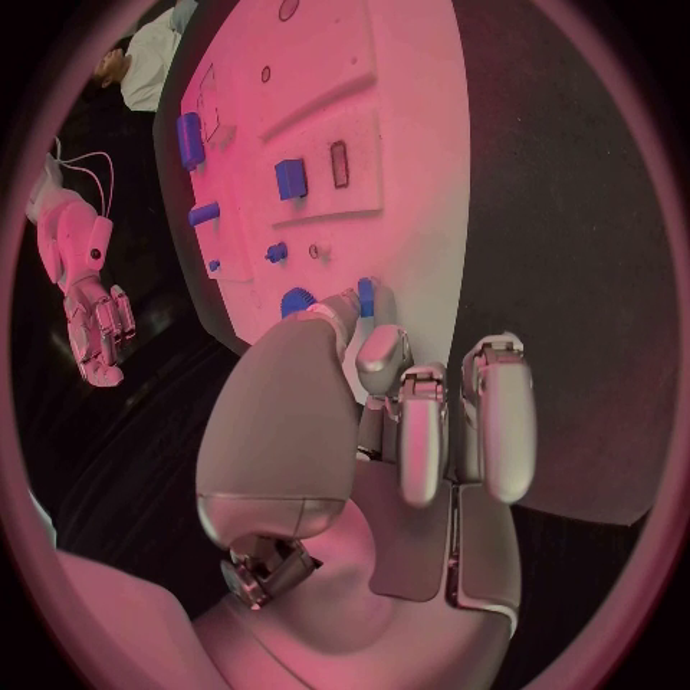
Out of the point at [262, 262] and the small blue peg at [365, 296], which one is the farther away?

the point at [262, 262]

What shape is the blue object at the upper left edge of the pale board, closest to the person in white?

A cylinder

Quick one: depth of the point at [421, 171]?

9.2 cm

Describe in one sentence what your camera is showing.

A metallic robot hand reaches toward a pink-lit table with several blue parts on it, while another robot hand and a person in a white top are visible on the left.

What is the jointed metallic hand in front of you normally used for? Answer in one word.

Grasping

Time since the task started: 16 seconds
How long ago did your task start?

16 seconds ago

